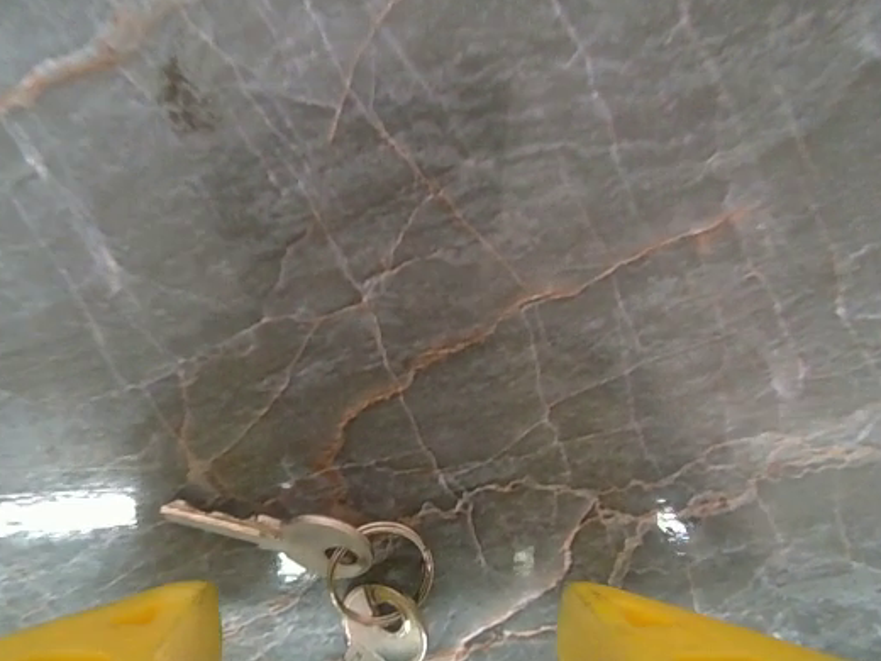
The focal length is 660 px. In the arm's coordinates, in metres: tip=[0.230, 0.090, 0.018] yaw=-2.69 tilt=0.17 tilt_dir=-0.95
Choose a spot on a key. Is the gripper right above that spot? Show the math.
Key: at (378, 653)
Going straight down, the gripper lands at: (391, 590)
Error right in the image ≈ -0.002 m
Error up in the image ≈ -0.011 m
Image right, in the arm's axes = (cos(yaw), sin(yaw)) = (cos(-2.69), sin(-2.69)) = (-0.900, -0.436)
Image up, in the arm's axes = (-sin(yaw), cos(yaw)) = (0.436, -0.900)
Move = error right × image right + error up × image up = -0.002 × (-0.900, -0.436) + (-0.011) × (0.436, -0.900) = (-0.003, 0.011) m
New position = tip + move = (0.230, 0.090) + (-0.003, 0.011) = (0.227, 0.101) m
Distance to move = √((-0.003)² + 0.011²) = 0.011 m
Lined up (within 0.02 m)? 0.011 < 0.02, so yes
